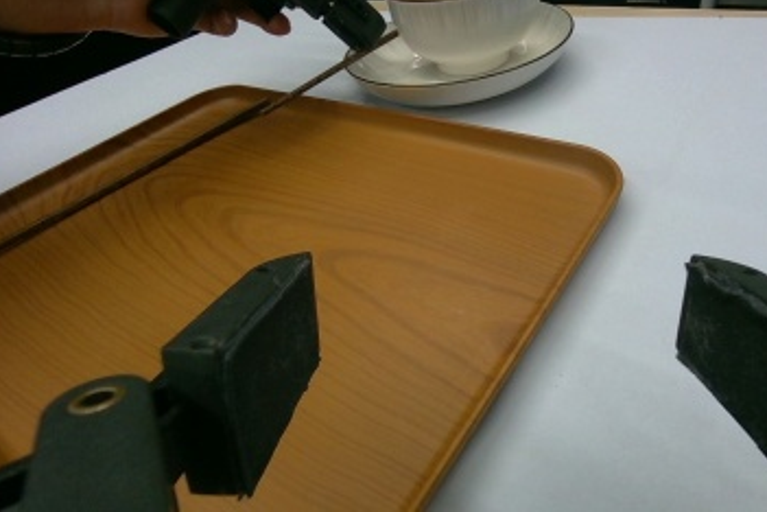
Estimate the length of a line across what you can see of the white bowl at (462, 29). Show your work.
True size ≈ 8.8 cm
Edge pixels: (400, 30), (525, 30)
Apparent size = 525 − 400 = 125 px
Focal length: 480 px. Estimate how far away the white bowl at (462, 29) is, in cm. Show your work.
Depth = focal length × true size / apparent size = 480 × 8.8 / 125 = 33.8 cm
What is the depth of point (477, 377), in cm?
17.7
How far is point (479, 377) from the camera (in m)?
0.177
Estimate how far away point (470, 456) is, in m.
0.157
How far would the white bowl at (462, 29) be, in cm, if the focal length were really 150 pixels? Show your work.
Depth = focal length × true size / apparent size = 150 × 8.8 / 125 = 10.6 cm
